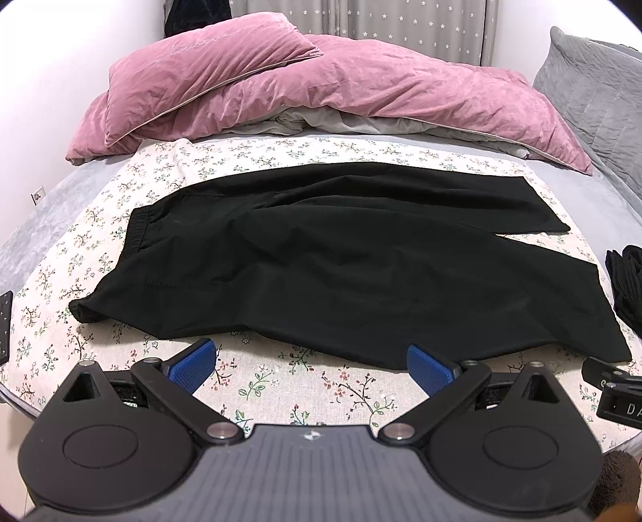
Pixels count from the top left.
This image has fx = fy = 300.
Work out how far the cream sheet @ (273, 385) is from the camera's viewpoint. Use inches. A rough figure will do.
11
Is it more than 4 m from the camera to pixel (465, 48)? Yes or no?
No.
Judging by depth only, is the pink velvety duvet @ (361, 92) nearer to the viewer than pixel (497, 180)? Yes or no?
No.
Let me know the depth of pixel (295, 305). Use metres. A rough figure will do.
0.32
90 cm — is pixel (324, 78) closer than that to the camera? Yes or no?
Yes.
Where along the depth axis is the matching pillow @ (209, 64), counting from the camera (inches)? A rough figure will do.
24
